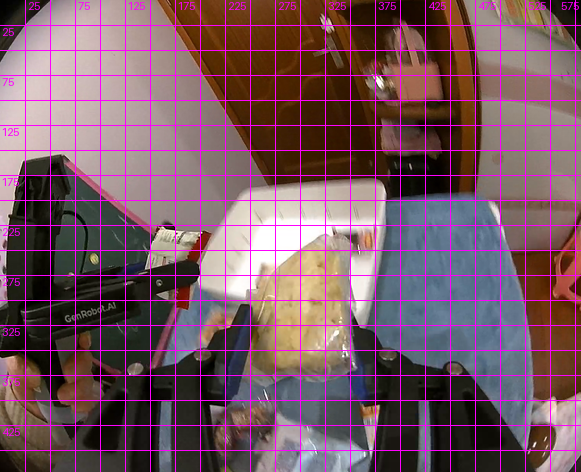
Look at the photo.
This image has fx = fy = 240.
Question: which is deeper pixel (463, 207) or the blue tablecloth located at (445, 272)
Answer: Pixel (463, 207).

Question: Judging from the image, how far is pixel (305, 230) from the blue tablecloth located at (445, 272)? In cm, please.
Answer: 28.9 cm.

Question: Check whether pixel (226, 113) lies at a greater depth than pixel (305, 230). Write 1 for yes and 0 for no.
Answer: 1

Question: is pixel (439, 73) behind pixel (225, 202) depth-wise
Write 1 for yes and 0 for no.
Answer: 0

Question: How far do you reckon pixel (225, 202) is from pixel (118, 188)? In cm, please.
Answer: 70.7 cm.

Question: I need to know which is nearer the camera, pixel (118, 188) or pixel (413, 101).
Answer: Pixel (413, 101).

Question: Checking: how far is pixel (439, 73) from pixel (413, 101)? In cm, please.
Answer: 16.2 cm.

